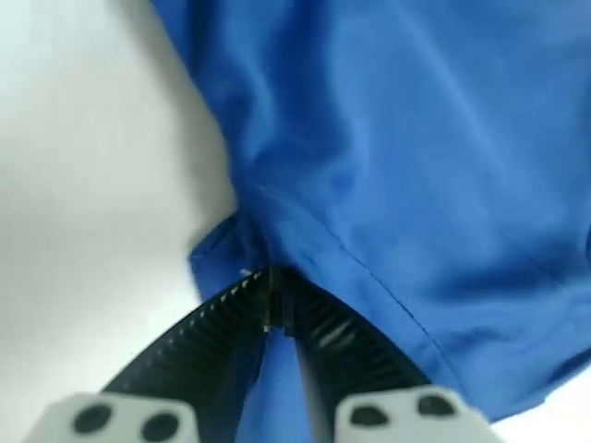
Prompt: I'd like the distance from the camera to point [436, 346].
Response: 15.3 centimetres

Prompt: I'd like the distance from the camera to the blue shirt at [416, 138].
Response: 13.9 centimetres

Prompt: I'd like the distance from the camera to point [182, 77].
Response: 13.2 centimetres

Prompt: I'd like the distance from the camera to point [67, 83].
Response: 12.6 centimetres

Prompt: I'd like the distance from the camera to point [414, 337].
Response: 15.1 centimetres

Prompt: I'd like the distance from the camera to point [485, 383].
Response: 15.7 centimetres

